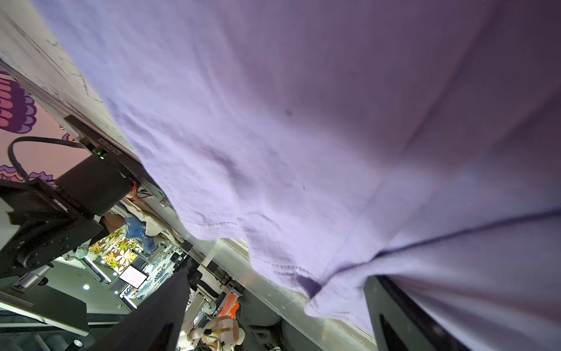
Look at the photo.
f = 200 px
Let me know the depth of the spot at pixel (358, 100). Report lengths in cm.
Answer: 5
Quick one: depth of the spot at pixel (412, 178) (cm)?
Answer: 5
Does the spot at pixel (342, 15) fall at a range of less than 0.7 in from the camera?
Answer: No
